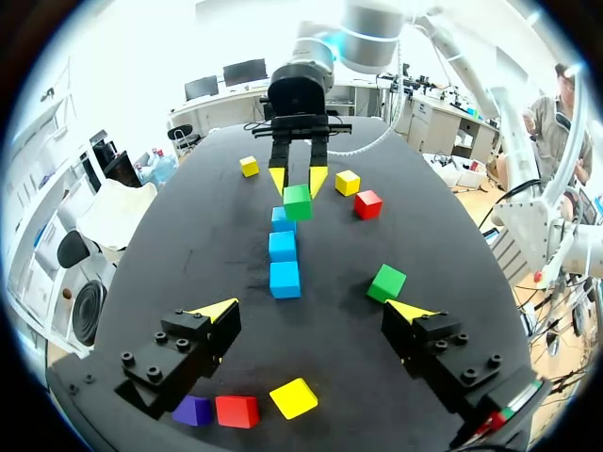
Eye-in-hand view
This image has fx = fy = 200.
<question>Estimate, in the real 3D scene, the distance from pixel [418, 83] to pixel [300, 205]. Report lengths in mm. Digits only.</question>
<answer>2270</answer>
<question>Has pixel [300, 205] got more than 100 millimetres of space between it and the camera?</question>
<answer>yes</answer>
<question>How much is the distance from pixel [252, 176] to pixel [251, 392], in mm? Digits only.</question>
<answer>378</answer>
<question>the depth at pixel [242, 283], in mm? Digits only.</question>
<answer>230</answer>
<question>Estimate the camera's range to pixel [251, 392]. Report lengths in mm. Digits only.</question>
<answer>143</answer>
<question>Which of pixel [362, 140] and pixel [418, 83] is at the front, depth-wise?</question>
<answer>pixel [362, 140]</answer>
<question>In this picture, how far from the camera is pixel [297, 395], in mm? Digits only.</question>
<answer>123</answer>
<question>What is the true 3D distance from pixel [362, 140] to pixel [242, 283], in mm? Digits only.</question>
<answer>479</answer>
